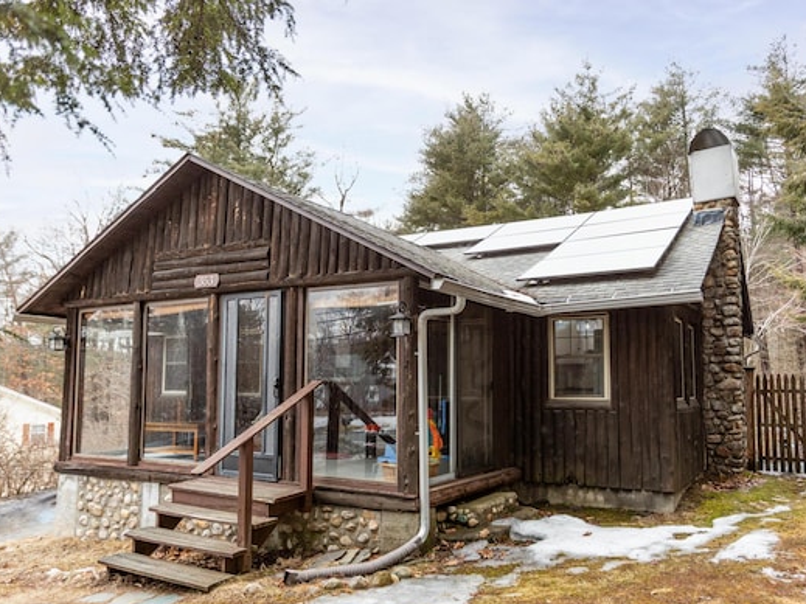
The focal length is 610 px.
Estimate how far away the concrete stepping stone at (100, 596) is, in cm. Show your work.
Opposite edges: (80, 599), (115, 594)
Real size: about 29.6 cm
Apparent size = sqrt((115 - 80)^2 + (599 - 594)^2) = 35 px
Depth = focal length * real size / apparent size = 610 * 29.6 / 35 = 515.9 cm
